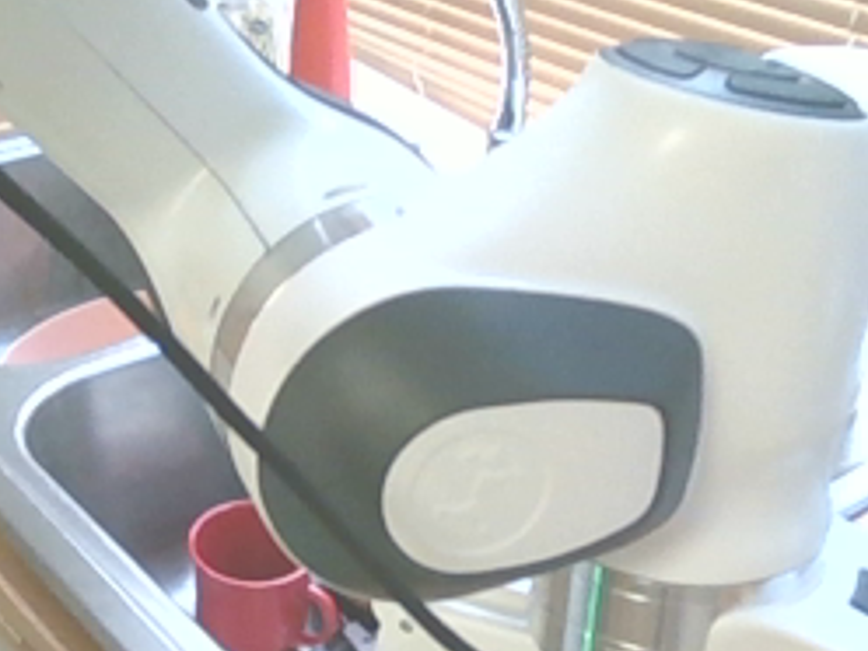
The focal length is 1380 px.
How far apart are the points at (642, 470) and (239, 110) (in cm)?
15.6
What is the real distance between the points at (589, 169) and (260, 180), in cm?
10.0
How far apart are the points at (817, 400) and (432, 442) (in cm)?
10.9
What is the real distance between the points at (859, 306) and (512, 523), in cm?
10.6
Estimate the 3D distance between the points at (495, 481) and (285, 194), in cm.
10.3
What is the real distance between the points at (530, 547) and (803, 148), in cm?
11.2
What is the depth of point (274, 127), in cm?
39.2
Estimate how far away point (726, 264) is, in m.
0.327
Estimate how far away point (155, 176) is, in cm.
39.0
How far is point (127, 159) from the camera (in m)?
0.384
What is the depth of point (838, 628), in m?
0.386
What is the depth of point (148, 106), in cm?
37.6
